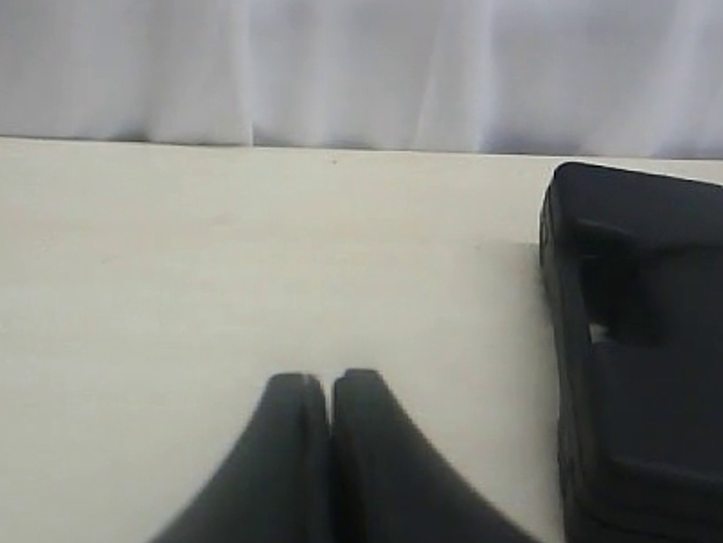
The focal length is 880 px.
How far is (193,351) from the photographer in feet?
1.484

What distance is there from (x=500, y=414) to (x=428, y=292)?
109 mm

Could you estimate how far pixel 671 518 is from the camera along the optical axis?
0.349 metres

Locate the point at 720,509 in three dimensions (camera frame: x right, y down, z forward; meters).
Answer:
(0.134, 0.089, 0.344)

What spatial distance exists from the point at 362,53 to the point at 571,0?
16.0cm

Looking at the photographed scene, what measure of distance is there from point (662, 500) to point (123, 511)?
21.0 centimetres

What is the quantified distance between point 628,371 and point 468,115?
351 millimetres

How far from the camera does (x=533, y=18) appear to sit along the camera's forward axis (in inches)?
26.14

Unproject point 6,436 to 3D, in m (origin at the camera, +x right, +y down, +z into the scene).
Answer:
(-0.156, 0.072, 0.386)

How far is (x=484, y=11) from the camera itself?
649 mm

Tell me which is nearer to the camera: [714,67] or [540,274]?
[540,274]

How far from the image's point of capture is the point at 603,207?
48.9cm

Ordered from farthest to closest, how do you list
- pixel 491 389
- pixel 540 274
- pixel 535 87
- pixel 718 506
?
1. pixel 535 87
2. pixel 540 274
3. pixel 491 389
4. pixel 718 506

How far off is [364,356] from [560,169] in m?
0.163

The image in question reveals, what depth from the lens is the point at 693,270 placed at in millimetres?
457

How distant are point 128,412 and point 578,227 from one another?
0.249 m

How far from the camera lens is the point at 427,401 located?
0.441 m

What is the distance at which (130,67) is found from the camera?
2.051ft

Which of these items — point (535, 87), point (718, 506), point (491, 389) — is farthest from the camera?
point (535, 87)

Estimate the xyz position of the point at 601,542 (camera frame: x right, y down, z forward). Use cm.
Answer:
(9.4, 10.7, 36.1)

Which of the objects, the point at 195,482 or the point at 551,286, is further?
the point at 551,286

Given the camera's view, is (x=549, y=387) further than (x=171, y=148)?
No

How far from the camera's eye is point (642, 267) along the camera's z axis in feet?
1.505
